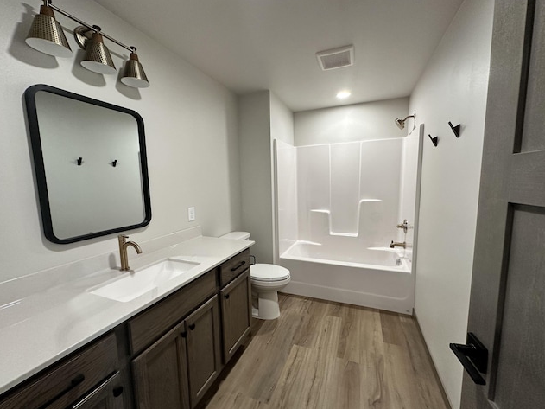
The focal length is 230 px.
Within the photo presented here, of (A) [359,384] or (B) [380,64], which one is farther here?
(B) [380,64]

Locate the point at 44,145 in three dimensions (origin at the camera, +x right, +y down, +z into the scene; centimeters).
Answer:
(-111, -29, 112)

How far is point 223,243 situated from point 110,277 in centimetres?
82

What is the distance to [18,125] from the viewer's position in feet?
3.41

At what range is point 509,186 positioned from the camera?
1.59ft

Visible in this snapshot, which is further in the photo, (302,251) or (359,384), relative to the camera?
(302,251)

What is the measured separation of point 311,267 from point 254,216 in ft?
2.99

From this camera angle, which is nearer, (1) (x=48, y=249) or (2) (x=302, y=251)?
(1) (x=48, y=249)

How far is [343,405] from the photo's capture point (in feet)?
4.74

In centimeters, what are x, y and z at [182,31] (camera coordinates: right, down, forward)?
(-62, -119, 159)

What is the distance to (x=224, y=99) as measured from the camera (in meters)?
2.51

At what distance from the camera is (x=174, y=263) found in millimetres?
1562

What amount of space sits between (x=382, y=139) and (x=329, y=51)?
62.4 inches

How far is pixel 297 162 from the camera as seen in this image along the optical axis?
3.48 metres

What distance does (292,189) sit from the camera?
3.34 metres

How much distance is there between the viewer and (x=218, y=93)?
239cm

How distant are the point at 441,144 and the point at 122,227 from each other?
2274 mm

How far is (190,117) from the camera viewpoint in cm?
203

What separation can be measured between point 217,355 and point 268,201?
5.26 ft

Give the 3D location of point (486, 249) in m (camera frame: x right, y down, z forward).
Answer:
(0.52, 0.11, 0.55)

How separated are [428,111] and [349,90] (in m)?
0.96

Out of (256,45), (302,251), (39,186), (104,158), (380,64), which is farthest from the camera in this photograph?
(302,251)

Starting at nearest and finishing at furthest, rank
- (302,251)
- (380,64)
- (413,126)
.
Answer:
(380,64)
(413,126)
(302,251)
